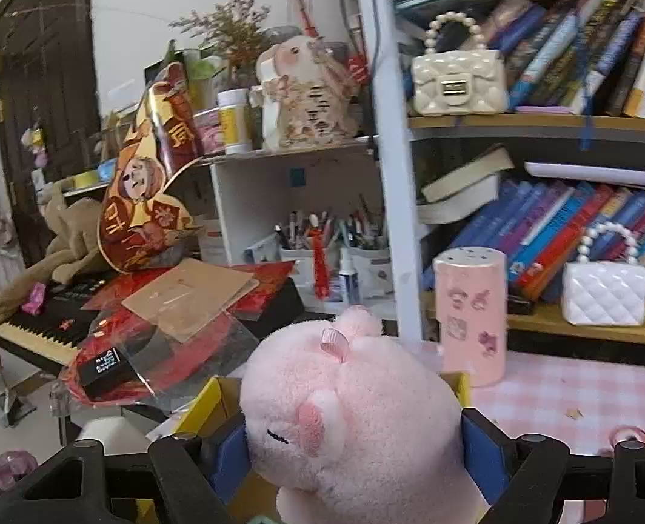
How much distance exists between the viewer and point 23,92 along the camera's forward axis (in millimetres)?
1734

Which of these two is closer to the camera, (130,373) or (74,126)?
(130,373)

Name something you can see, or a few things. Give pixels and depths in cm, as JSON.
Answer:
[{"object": "pink cylinder", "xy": [469, 318], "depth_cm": 50.7}, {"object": "cluttered keyboard", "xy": [46, 329], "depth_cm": 91.3}, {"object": "pink plush pig", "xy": [354, 426], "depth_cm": 10.5}]

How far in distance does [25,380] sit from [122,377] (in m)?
2.170

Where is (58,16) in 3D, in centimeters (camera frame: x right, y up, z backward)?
(-109.7, 103.6, -143.5)

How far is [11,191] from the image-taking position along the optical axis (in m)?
2.069

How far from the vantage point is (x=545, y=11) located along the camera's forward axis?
505 millimetres

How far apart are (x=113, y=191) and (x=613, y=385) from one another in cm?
99.0

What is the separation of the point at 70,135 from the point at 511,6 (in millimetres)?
1669

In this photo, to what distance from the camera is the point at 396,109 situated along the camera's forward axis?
59.3 centimetres

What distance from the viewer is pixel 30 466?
1.118 metres

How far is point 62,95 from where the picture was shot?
1.547 meters

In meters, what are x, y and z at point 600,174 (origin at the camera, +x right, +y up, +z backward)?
(0.368, 0.128, -0.520)

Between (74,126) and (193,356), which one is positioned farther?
(74,126)

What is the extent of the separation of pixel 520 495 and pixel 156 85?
1.024m

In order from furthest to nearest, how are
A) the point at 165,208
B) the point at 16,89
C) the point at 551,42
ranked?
1. the point at 16,89
2. the point at 165,208
3. the point at 551,42

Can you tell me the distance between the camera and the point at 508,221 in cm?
64.2

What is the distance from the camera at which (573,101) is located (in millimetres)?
531
